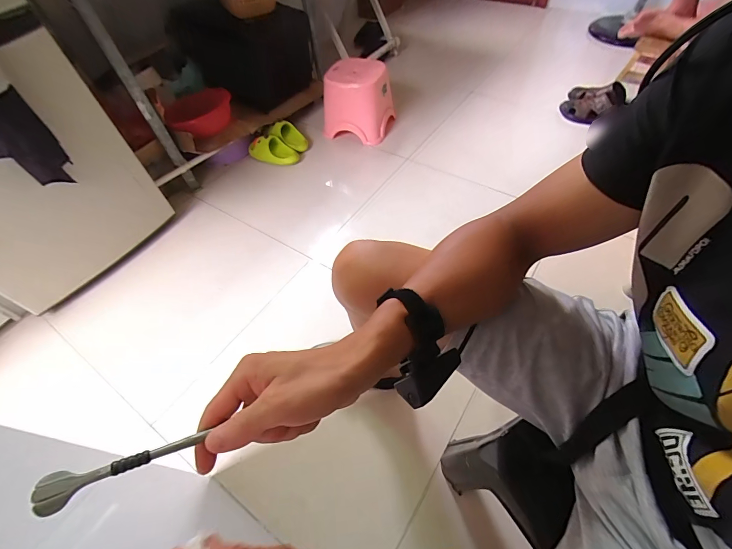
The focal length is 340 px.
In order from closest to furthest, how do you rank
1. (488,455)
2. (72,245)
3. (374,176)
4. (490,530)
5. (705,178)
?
(705,178)
(488,455)
(490,530)
(72,245)
(374,176)

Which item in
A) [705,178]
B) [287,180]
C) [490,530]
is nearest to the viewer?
[705,178]

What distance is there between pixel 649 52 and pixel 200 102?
1781mm

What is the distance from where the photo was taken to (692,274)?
24.6 centimetres

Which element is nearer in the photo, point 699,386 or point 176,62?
point 699,386

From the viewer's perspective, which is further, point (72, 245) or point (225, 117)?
point (225, 117)

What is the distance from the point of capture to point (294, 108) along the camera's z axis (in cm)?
144.3

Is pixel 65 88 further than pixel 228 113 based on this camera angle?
No

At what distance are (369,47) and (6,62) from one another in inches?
64.80

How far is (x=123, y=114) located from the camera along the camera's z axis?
106.8 cm

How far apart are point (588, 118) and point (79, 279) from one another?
188.8cm

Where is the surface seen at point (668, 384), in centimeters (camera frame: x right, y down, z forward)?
(24.2, 8.8, 27.5)

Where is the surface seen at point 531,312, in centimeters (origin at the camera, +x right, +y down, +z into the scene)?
(19.9, 4.6, 41.3)

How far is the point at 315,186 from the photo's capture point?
57.18 inches

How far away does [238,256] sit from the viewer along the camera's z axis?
1207 millimetres

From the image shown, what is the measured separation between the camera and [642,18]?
1350 mm

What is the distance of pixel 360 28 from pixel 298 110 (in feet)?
3.017

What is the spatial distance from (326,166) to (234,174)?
38.7 cm

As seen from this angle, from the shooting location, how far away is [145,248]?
111.4 cm

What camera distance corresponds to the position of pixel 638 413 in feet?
1.154

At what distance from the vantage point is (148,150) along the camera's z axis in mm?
1065

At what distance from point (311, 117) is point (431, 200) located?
0.656m

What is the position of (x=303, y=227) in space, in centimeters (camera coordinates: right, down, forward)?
(-25.6, -19.4, 140.9)
